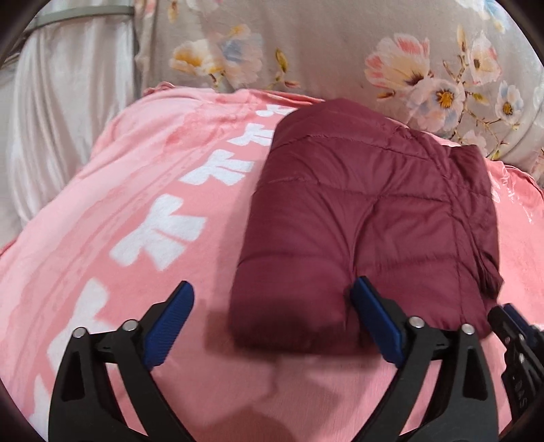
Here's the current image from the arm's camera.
- true distance the spot at pixel x=374, y=57 to the spot at pixel x=410, y=161: 16.3 inches
- viewer distance to the spot at pixel x=238, y=375: 4.4 inches
- the spot at pixel x=276, y=272 range from camera: 4.1 inches
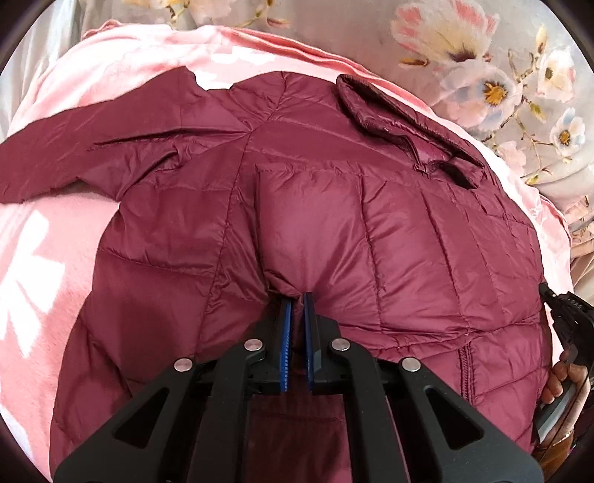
- true distance the spot at pixel x=107, y=317 to the spot at pixel x=175, y=103: 7.4 inches
- viewer distance to the spot at pixel x=341, y=118: 9.1 inches
- the spot at pixel x=394, y=352 range from camera: 4.0 inches
